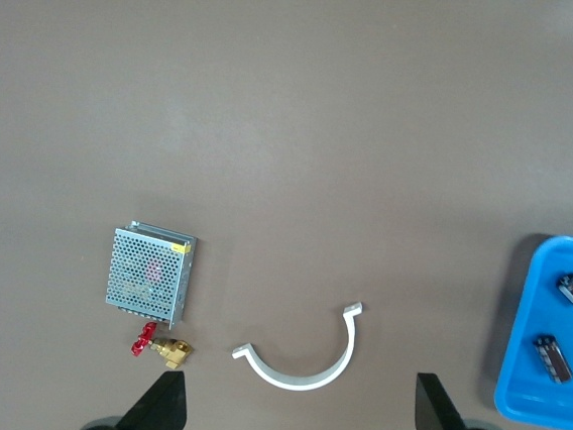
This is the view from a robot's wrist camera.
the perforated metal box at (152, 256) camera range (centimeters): 52.8
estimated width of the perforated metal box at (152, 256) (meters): 0.106
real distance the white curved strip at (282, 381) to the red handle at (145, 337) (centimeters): 20.3
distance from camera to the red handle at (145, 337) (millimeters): 545
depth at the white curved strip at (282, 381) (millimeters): 569
